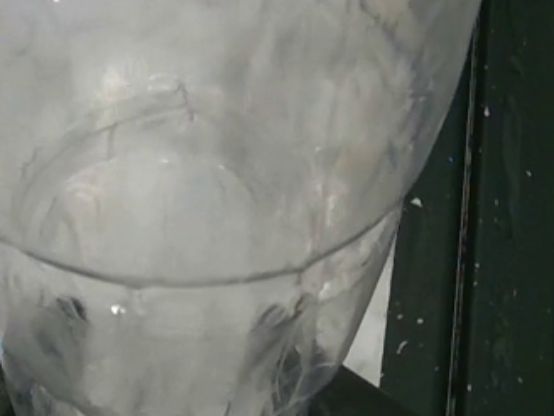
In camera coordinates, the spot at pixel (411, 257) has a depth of 0.319 m.
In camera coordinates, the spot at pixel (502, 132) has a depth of 0.348 m.
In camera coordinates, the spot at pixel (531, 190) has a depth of 0.339 m.
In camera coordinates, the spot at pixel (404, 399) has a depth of 0.294 m.
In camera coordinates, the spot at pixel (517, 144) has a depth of 0.347 m.
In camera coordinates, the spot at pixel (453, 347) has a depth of 0.309 m.
